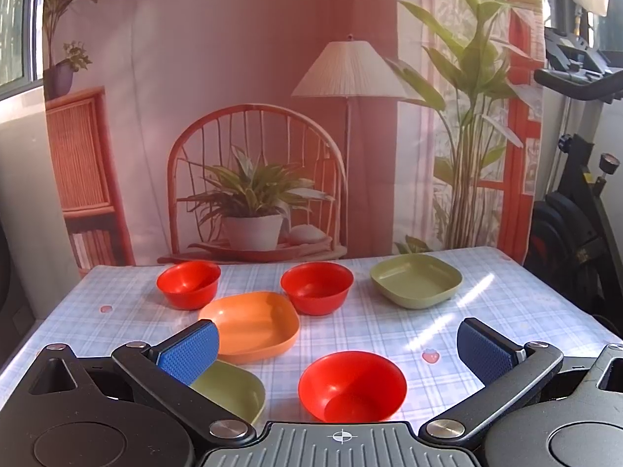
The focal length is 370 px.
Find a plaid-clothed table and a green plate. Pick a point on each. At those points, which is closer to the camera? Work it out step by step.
Plaid-clothed table: at (503, 310), depth ~ 56.4 cm
Green plate: at (417, 280), depth ~ 66.3 cm
Compare the depths: 56.4 < 66.3
Answer: plaid-clothed table
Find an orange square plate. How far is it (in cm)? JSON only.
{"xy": [252, 324], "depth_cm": 55.6}
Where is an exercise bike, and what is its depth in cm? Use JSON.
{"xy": [598, 184], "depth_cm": 74.8}
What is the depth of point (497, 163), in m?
0.833
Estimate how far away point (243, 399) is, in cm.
40.3
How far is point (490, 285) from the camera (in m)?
0.638
